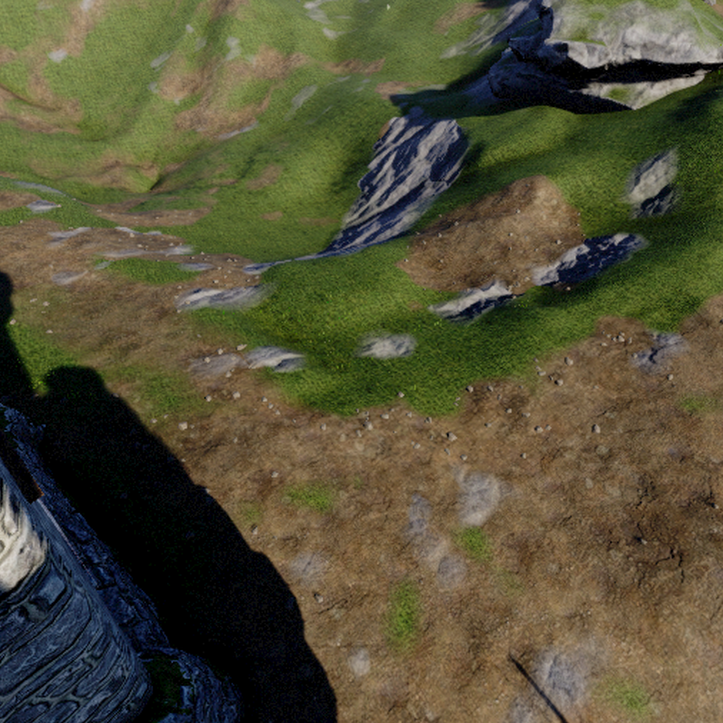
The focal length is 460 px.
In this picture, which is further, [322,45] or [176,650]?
[322,45]

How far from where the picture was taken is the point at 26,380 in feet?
61.3

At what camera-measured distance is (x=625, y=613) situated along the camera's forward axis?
14047 mm

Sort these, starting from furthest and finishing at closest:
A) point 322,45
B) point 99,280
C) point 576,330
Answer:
point 322,45 → point 99,280 → point 576,330

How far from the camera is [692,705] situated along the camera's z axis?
13.1 meters

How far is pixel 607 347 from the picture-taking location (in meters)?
19.5

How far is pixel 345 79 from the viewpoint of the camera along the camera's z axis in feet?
165

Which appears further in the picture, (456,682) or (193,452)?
(193,452)

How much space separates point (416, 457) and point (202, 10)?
64.9m

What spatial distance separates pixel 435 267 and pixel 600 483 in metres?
14.4

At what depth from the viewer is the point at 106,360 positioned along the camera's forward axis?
1944 centimetres

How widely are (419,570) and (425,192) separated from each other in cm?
2803

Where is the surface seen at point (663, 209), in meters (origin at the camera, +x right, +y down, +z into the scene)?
(16.14, -8.27, 25.27)

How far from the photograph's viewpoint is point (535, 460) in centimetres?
1689

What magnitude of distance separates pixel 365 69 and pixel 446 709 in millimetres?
58439

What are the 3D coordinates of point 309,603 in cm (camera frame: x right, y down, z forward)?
(-149, 663, 1307)

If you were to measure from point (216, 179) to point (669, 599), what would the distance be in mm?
42790

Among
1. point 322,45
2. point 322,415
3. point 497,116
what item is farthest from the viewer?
point 322,45

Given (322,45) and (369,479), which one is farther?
(322,45)

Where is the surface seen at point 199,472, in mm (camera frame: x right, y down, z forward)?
(-5485, 3678, 15311)

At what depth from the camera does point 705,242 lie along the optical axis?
2216cm

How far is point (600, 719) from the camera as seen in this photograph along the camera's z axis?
41.0 feet

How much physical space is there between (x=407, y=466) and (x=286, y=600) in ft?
19.4
